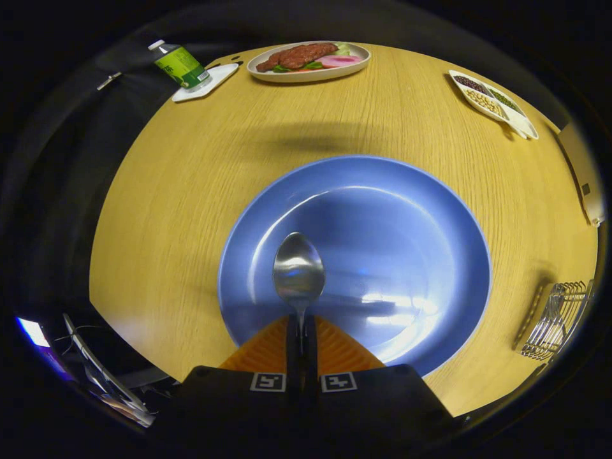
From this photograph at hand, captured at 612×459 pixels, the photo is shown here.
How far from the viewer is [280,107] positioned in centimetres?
22.9

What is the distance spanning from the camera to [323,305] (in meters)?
0.156

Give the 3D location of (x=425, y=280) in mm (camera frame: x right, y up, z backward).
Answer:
(95, -45, -142)

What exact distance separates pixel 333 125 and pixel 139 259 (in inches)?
12.55

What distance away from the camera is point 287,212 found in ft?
0.574

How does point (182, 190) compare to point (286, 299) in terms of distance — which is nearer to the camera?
point (286, 299)

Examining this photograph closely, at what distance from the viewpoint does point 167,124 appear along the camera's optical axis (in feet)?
0.941

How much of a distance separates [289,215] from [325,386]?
146 mm

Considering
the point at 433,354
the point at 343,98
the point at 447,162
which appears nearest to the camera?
the point at 433,354

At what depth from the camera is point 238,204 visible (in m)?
0.202

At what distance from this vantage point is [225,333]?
173 millimetres

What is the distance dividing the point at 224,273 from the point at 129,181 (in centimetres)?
31.9

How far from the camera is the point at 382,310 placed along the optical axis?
0.145 meters

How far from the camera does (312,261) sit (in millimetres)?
157

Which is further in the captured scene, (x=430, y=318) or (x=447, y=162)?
(x=447, y=162)

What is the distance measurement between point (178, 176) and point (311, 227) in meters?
0.205

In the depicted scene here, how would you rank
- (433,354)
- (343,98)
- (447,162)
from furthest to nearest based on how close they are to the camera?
1. (343,98)
2. (447,162)
3. (433,354)

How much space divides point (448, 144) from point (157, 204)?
371 mm

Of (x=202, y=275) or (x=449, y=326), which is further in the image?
(x=202, y=275)

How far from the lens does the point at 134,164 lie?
0.930 feet

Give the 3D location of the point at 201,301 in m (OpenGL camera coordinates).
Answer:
(-0.109, -0.085, -0.187)

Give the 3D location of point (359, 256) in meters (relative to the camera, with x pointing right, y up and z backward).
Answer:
(0.042, -0.024, -0.160)

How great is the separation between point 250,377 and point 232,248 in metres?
0.118
